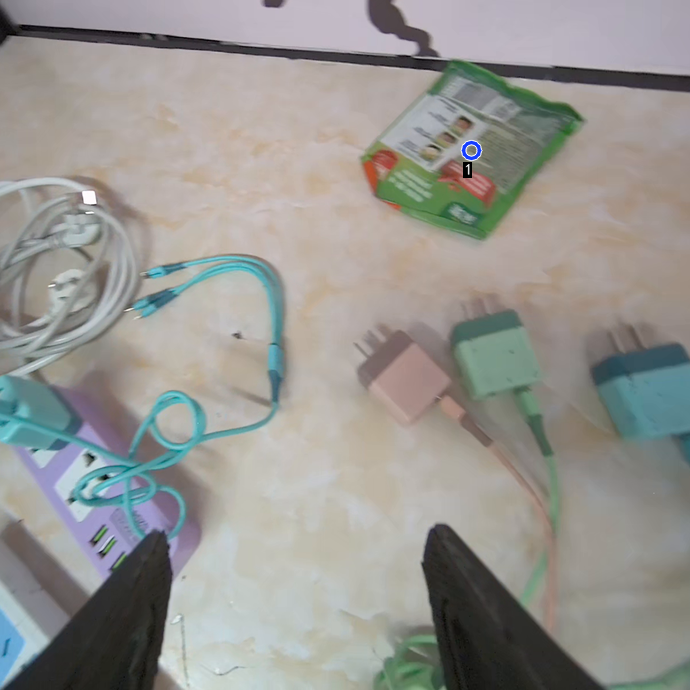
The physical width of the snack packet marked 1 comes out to 14 centimeters.
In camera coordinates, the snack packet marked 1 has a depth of 32 centimeters.
